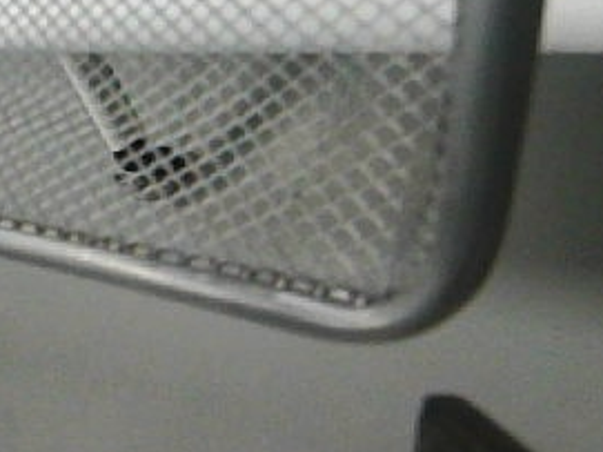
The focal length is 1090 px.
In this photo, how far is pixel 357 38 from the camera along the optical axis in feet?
0.831

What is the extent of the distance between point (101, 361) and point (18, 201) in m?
1.216

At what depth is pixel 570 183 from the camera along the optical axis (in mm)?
1037

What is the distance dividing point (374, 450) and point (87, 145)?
93.8 cm

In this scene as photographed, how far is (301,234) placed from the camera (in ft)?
0.487

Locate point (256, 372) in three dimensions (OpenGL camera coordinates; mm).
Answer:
(-50, -164, -1237)

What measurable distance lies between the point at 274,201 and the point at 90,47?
0.162 meters

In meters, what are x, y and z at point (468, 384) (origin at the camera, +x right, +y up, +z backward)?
(0.156, -0.150, -1.088)

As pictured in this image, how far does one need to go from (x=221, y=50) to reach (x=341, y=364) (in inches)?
36.12

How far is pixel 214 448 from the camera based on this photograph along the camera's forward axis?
1263mm

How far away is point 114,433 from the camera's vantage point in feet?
4.439

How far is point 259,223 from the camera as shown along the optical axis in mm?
149

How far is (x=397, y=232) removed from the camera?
13.2cm

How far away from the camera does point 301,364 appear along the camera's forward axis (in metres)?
1.203

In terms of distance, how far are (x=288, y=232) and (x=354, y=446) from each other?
3.397ft

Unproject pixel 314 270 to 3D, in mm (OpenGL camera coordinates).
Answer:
(2, -6, -138)

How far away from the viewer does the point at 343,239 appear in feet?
0.467

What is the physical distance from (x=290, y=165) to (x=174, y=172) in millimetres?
41
